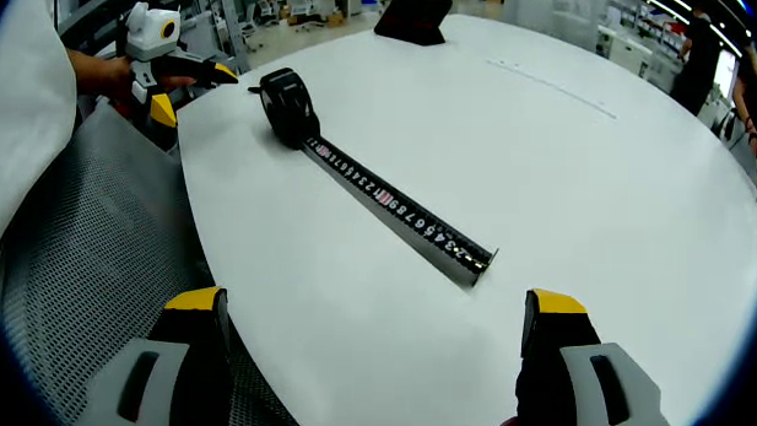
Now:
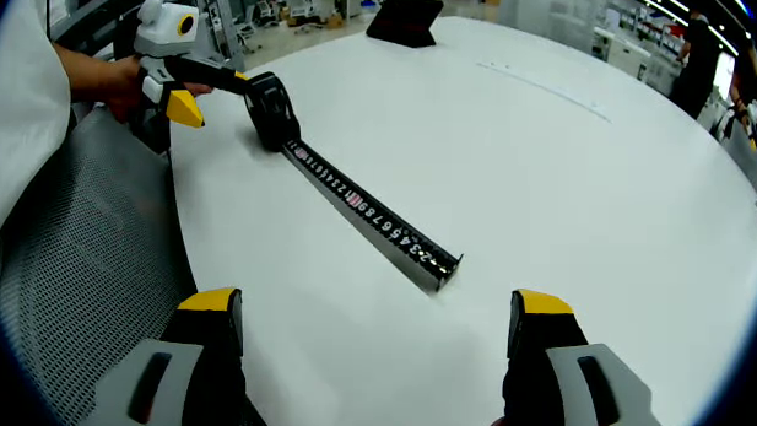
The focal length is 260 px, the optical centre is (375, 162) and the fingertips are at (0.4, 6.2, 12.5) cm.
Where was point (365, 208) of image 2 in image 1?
[396, 205]
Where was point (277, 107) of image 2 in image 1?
[298, 103]
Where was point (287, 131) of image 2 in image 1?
[306, 129]
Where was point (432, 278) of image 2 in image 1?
[469, 273]
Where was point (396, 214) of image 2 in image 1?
[429, 211]
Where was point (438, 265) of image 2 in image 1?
[474, 260]
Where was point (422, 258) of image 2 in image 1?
[458, 254]
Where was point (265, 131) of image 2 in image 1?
[283, 129]
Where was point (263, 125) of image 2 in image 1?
[280, 123]
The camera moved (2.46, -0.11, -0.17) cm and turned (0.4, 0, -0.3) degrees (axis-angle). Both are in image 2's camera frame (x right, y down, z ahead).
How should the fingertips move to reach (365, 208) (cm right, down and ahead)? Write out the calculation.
Match in image 1: (396, 205)
Lens distortion: small
With the camera's turn undone = (396, 205) rotated by (-0.4, 0, 0.3) degrees = (396, 207)
Shift in x = 396 - 365 = 31 px
Pixels from centre = 396 - 375 = 21 px
Depth = (focal length * move right - pixels from centre * move ahead) / shift = (260 * 2.46 - 21 * (-0.17)) / 31 = (639.6 - (-3.57)) / 31 = 643.17 / 31 = 20.7 cm
Right of the camera = (x - centre x) * depth / focal length = (365 - 375) * 20.7 / 260 = -0.8 cm
Down from the camera = (y - centre y) * depth / focal length = (208 - 162) * 20.7 / 260 = 3.7 cm
Offset = (right, down, depth) - fingertips = (-0.8, 3.7, 20.7) - (0.4, 6.2, 12.5) = (-1.2, -2.5, 8.2) cm
Between the fingers? no
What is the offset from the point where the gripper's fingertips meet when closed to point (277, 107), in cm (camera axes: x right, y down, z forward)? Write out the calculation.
Match in image 1: (298, 103)
Lens distortion: too large to triangulate
Depth by eye ≈ 27.7 cm
Right of the camera ≈ -11.1 cm
Down from the camera ≈ -6.3 cm
Offset = (right, down, depth) - fingertips = (-11.1, -6.3, 27.7) - (0.4, 6.2, 12.5) = (-11.5, -12.5, 15.2) cm
Between the fingers? no
